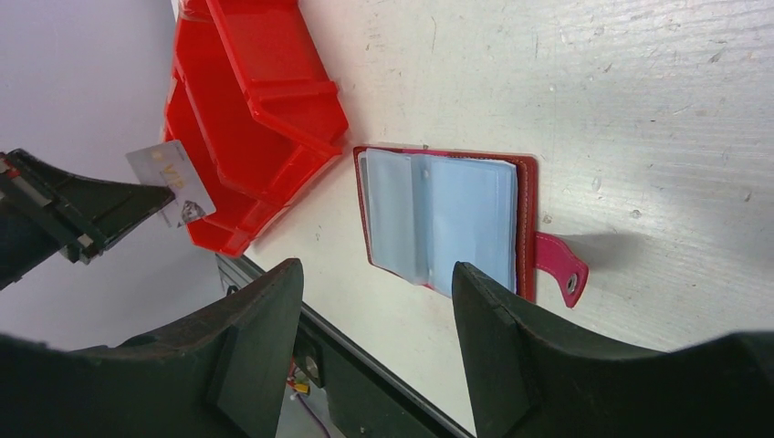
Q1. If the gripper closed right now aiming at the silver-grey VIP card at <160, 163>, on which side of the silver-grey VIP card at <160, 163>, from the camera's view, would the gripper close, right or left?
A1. Right

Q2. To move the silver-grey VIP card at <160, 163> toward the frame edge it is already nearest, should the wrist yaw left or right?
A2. Right

